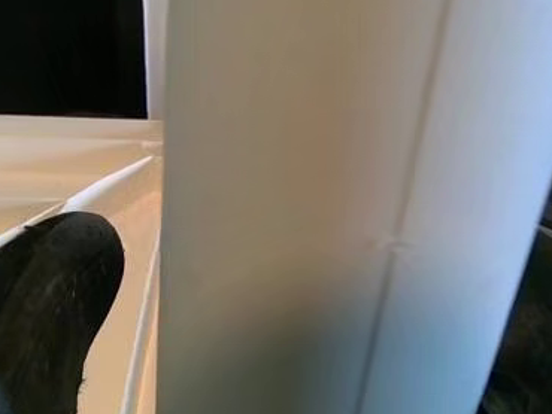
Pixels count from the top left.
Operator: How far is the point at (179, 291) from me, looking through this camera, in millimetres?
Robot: 70 millimetres
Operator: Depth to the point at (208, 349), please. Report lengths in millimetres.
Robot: 68 millimetres
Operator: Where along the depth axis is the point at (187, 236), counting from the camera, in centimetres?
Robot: 6.6 centimetres
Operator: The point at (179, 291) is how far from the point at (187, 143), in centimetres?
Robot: 1.8 centimetres
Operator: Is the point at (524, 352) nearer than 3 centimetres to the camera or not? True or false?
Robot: false
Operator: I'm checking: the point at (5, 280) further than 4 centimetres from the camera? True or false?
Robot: true
